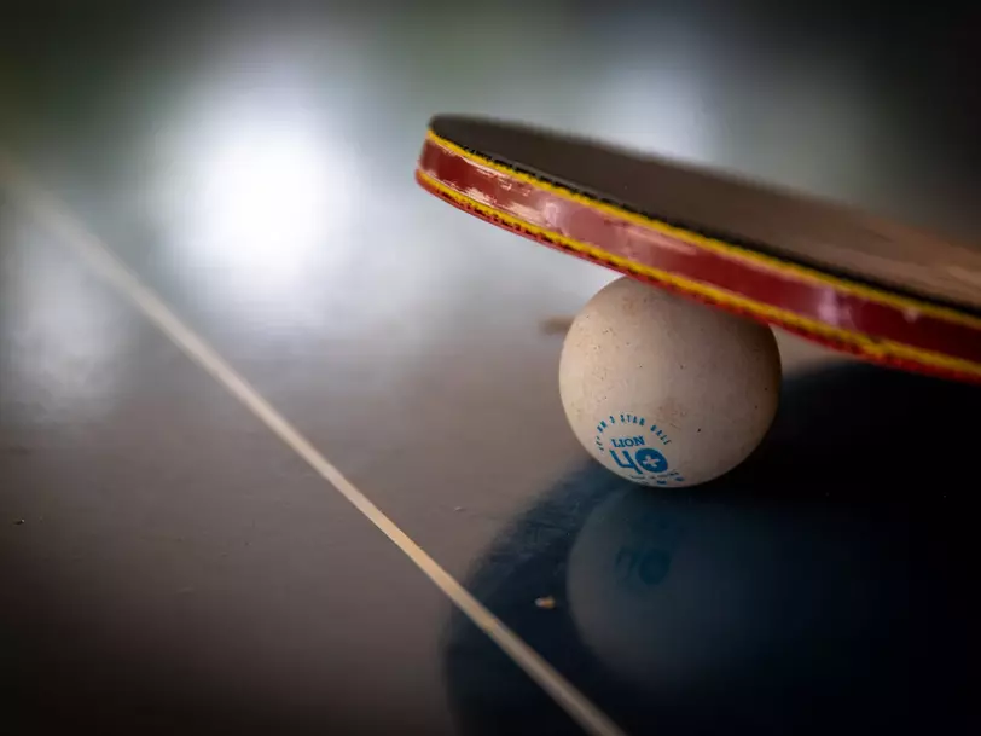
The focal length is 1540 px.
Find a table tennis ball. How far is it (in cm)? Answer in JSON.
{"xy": [666, 384], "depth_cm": 27.4}
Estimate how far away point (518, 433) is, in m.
0.319
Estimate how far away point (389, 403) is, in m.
0.328
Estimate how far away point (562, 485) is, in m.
0.298
